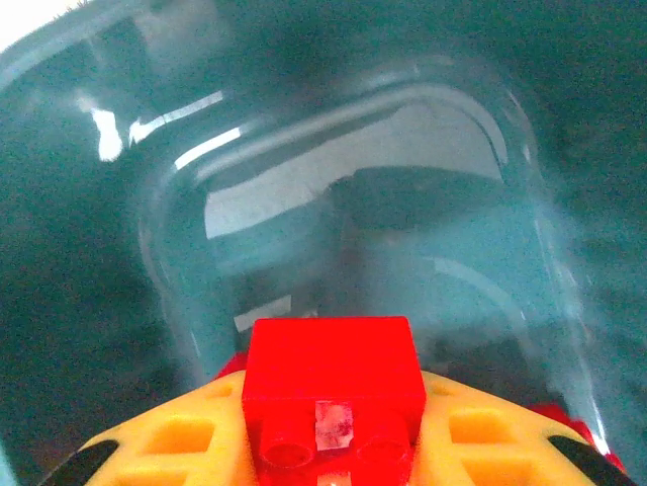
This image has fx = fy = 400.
Q1. Can you tell me which is farther away, the point at (588, 126) or the red lego at (334, 389)?
A1. the point at (588, 126)

Q2. please estimate depth for the point at (500, 436)
A2. 6.4 cm

Q3. Please report the distance between the lens and the point at (613, 194).
A3. 11.0 cm

Q4. If I'm looking through this camera, how far away is the point at (451, 200)?
A4. 12.8 cm

Q5. The point at (620, 297) closer than 6 cm to the lens?
A5. nope

Q6. Determine the distance from the red lego at (334, 389) to the point at (613, 194).
A6. 10.0 cm

Q7. Can you tell how far the point at (173, 131) is from the camera?
A7. 12.0 cm

